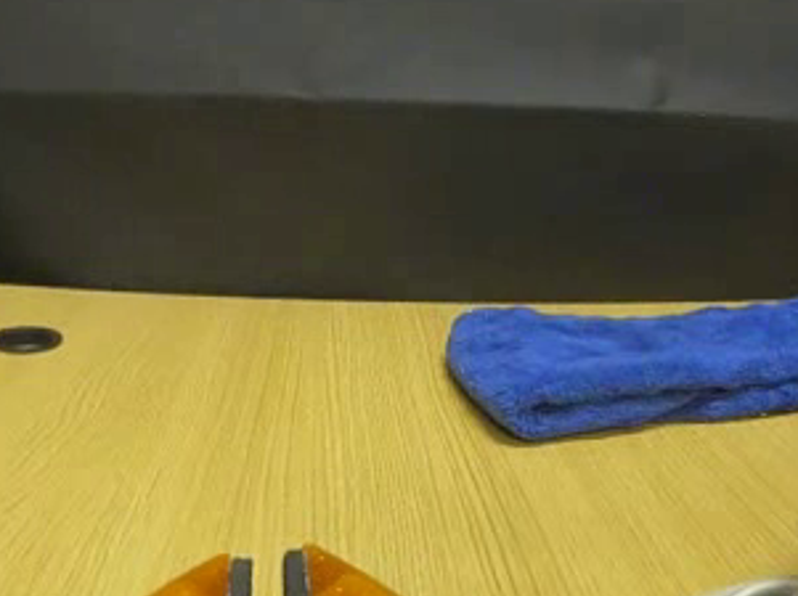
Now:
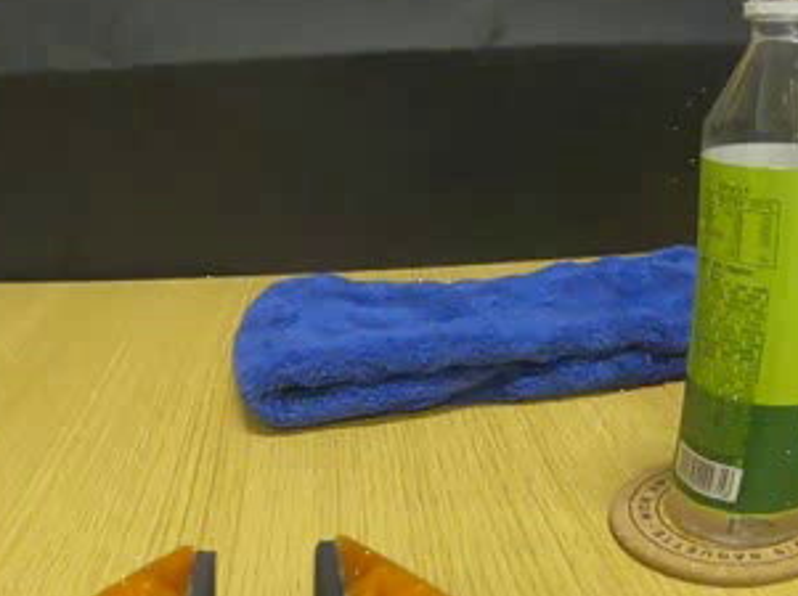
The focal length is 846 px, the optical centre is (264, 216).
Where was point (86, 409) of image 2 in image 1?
[334, 422]
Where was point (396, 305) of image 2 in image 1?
[595, 336]
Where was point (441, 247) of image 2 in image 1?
[587, 286]
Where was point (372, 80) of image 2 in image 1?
[546, 131]
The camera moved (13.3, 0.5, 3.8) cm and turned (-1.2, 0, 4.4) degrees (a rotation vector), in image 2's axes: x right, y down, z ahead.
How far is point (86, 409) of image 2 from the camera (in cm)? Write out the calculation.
Match in image 1: (334, 422)
Lens distortion: too large to triangulate
Estimated depth: about 39.8 cm
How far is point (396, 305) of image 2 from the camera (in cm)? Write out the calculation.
Match in image 1: (595, 336)
Lens distortion: too large to triangulate
Estimated depth: about 43.4 cm
